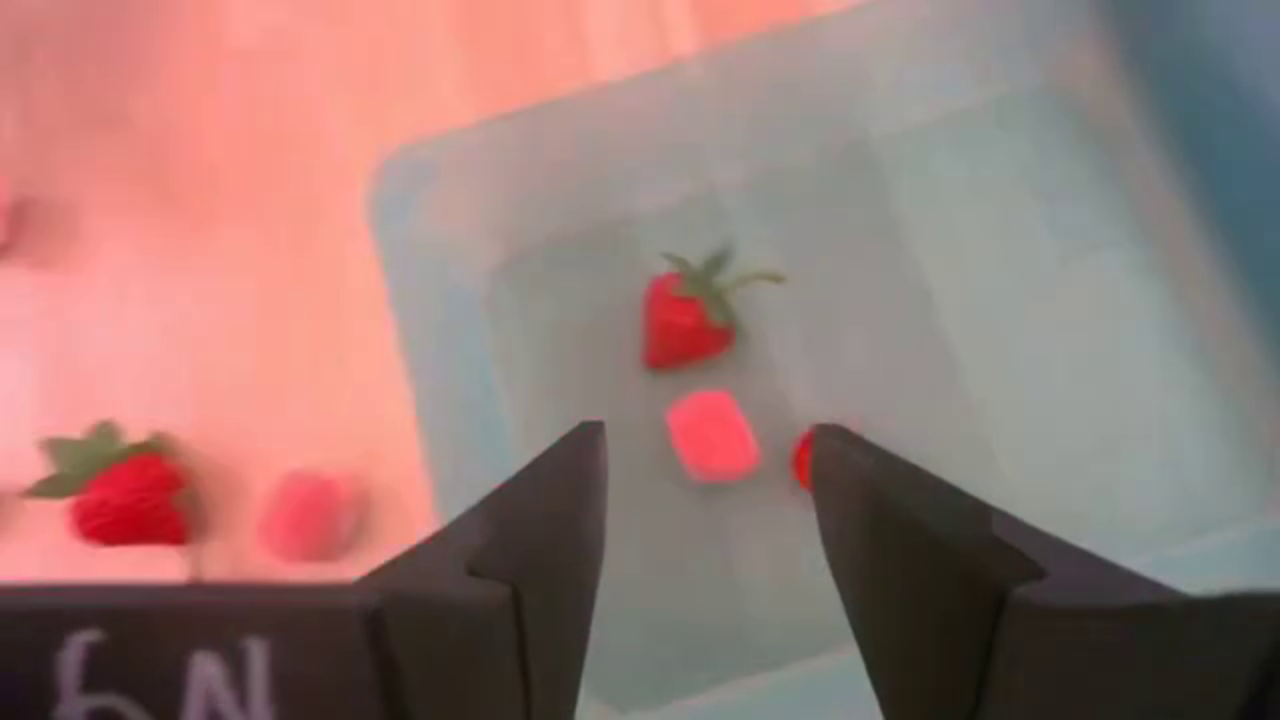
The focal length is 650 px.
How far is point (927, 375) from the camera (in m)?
0.23
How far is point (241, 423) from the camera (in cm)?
23.6
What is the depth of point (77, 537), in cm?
23.0
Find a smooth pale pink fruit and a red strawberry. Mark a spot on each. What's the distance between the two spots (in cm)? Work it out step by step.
Smooth pale pink fruit: at (713, 439), depth ≈ 20.2 cm
Red strawberry: at (691, 321), depth ≈ 20.8 cm
Gap across the image ≈ 3.8 cm
Depth gap = 20.8 − 20.2 = 0.6 cm
Straight-line distance = √(gap across the image² + depth gap²) = √(3.8² + 0.6²) = 3.8 cm
